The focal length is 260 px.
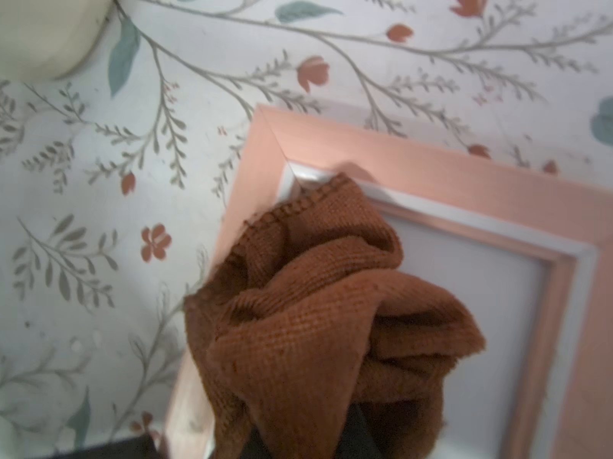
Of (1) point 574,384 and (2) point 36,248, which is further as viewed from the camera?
(2) point 36,248

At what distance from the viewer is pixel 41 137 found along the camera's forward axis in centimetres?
13.6

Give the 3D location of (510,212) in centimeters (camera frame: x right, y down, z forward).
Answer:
(8.3, -0.7, 10.4)

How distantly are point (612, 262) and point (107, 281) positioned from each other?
21.5 centimetres

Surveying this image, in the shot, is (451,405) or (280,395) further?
(451,405)

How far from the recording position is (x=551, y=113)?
0.348ft

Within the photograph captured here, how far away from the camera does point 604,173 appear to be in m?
0.103

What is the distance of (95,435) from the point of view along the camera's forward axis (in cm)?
12.3

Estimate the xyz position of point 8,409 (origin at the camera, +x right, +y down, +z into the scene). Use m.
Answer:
(-0.147, 0.083, 0.129)

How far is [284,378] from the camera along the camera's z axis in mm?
67

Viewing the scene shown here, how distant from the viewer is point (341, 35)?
11.9 cm

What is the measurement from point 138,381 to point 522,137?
199 millimetres

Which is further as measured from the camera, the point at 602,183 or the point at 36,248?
the point at 36,248

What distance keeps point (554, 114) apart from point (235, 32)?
0.148 meters

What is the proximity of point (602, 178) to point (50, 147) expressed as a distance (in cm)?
25.7

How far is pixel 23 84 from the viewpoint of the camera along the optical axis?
139 millimetres

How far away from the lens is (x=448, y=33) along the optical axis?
113 millimetres
